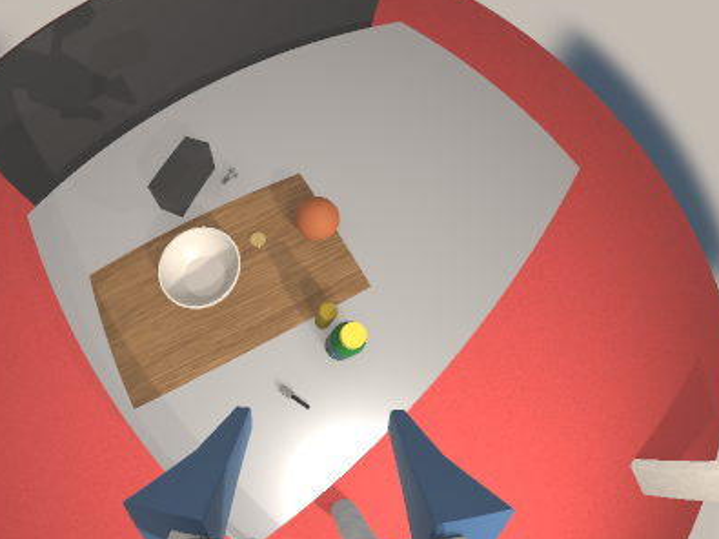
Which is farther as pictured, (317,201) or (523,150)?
(523,150)

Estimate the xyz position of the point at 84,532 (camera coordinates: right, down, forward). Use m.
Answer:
(-1.047, 1.015, 0.578)

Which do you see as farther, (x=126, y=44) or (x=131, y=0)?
(x=126, y=44)

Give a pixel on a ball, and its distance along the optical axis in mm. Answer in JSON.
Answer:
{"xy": [317, 219], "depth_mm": 440}

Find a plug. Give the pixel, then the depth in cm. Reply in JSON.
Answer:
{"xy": [290, 394], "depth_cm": 39.5}

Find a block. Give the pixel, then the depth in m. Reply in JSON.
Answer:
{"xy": [182, 175], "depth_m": 0.413}

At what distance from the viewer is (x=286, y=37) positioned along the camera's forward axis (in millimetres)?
753

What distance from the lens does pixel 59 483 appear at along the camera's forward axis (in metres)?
0.62

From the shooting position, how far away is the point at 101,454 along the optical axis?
741 mm

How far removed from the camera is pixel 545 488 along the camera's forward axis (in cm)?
107.0

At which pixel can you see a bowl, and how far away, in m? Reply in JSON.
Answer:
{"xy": [199, 268], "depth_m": 0.433}

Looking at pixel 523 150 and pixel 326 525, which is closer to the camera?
pixel 523 150

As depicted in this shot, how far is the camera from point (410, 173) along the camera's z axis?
590 mm

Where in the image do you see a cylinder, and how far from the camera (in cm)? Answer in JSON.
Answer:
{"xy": [326, 315], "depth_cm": 38.9}

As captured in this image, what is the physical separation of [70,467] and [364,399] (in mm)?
1259

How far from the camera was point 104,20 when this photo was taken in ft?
1.09

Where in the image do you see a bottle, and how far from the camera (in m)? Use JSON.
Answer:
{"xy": [346, 341], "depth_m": 0.353}

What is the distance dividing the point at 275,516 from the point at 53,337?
4.005ft

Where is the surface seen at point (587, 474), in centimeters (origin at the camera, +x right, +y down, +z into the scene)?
(125.0, 102.8, 113.9)

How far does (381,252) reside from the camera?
514mm

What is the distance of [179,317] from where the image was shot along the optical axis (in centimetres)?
40.5

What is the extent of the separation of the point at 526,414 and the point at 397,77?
136.3cm

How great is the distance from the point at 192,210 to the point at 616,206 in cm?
277.8
